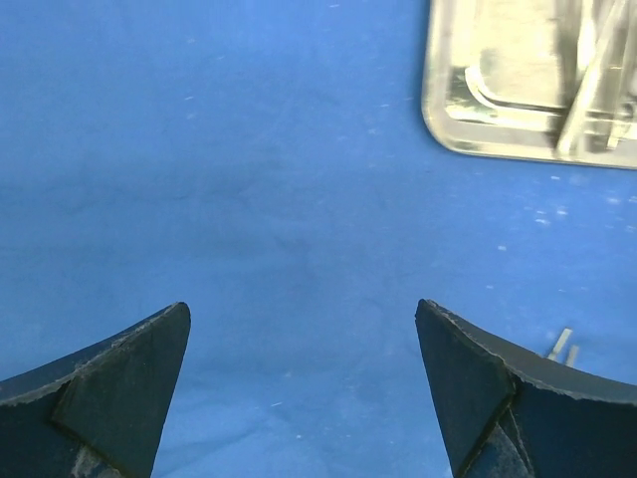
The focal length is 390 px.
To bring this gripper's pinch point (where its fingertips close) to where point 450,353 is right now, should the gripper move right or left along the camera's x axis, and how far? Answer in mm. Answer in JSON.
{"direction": "right", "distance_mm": 44}

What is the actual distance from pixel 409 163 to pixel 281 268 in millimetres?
109

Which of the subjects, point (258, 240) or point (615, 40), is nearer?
point (258, 240)

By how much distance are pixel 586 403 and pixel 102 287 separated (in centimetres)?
24.6

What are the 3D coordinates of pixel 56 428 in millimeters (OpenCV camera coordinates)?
(-51, 35, 73)

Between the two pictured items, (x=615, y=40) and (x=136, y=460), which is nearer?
(x=136, y=460)

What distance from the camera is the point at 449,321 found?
0.380 ft

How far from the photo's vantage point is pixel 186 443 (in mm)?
261

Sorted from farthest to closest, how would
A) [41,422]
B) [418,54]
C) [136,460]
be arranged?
[418,54]
[136,460]
[41,422]

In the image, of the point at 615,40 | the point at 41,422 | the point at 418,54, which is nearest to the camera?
the point at 41,422

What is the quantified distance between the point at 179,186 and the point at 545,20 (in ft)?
0.872

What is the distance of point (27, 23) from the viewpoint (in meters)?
0.203

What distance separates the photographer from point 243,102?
0.230 metres

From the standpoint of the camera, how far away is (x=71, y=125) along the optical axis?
21.4cm

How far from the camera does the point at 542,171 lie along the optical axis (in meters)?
0.281

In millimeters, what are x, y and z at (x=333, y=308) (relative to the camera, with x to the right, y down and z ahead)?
(6, 44, 261)

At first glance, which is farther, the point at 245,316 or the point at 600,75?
the point at 600,75

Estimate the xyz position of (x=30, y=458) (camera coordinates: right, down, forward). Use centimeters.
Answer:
(-5.1, 3.7, 6.6)

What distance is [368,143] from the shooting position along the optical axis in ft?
0.820

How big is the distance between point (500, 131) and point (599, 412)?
0.251m

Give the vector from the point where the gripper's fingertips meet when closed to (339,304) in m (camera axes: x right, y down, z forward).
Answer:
(0.018, 0.017, 0.113)

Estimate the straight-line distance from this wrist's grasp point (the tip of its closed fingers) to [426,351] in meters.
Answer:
0.047

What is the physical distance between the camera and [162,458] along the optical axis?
260 mm

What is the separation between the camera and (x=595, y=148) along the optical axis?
28.4 centimetres

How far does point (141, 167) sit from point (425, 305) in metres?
0.179

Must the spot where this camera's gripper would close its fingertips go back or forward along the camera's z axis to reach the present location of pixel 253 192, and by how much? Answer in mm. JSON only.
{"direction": "forward", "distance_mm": 91}

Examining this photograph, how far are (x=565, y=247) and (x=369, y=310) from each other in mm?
161
